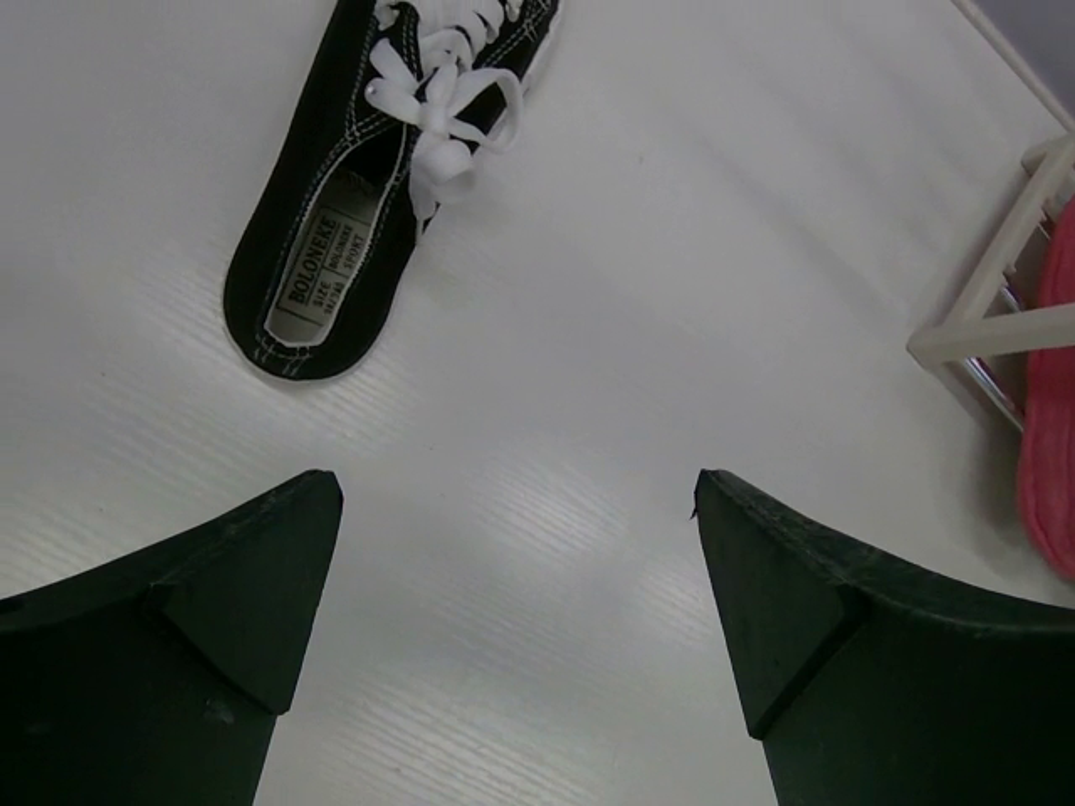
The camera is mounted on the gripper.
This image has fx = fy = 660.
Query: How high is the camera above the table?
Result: It's 30.3 cm up.
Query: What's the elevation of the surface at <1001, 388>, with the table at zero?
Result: Its height is 2.5 cm.
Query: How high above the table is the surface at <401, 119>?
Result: It's 8.5 cm up.
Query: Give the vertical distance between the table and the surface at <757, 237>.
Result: It's 0.0 cm up.
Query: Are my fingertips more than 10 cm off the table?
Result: yes
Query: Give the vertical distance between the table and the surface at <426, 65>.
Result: It's 8.1 cm up.
